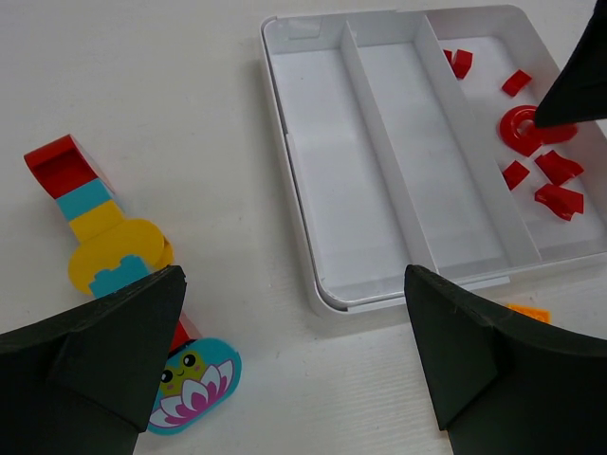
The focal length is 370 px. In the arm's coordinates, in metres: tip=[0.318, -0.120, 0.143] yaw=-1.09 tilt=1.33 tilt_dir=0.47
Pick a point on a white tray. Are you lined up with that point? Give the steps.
White tray: pixel (393, 152)
Going straight down, the gripper lands at: (286, 332)
Offset right in the picture ≈ 0.082 m
Offset up in the picture ≈ 0.136 m
Picture right, in the arm's axes = (cos(yaw), sin(yaw)) = (cos(-1.09), sin(-1.09)) = (0.462, -0.887)
Picture up, in the arm's axes = (-sin(yaw), cos(yaw)) = (0.887, 0.462)
Move = offset right × picture right + offset up × picture up = 0.082 × (0.462, -0.887) + 0.136 × (0.887, 0.462) = (0.159, -0.010) m
New position = tip + move = (0.318, -0.120) + (0.159, -0.010) = (0.477, -0.130) m
Length of the move = √(0.159² + (-0.010)²) = 0.159 m
Lined up (within 0.02 m)? 0.159 ≥ 0.02, so no
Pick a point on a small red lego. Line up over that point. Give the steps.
Small red lego: pixel (519, 80)
Going straight down, the gripper lands at: (286, 332)
Offset right in the picture ≈ 0.224 m
Offset up in the picture ≈ 0.241 m
Picture right, in the arm's axes = (cos(yaw), sin(yaw)) = (cos(-1.09), sin(-1.09)) = (0.462, -0.887)
Picture up, in the arm's axes = (-sin(yaw), cos(yaw)) = (0.887, 0.462)
Move = offset right × picture right + offset up × picture up = 0.224 × (0.462, -0.887) + 0.241 × (0.887, 0.462) = (0.317, -0.087) m
New position = tip + move = (0.318, -0.120) + (0.317, -0.087) = (0.635, -0.207) m
Length of the move = √(0.317² + (-0.087)²) = 0.329 m
Lined up to begin with (within 0.02 m)? 0.329 ≥ 0.02, so no
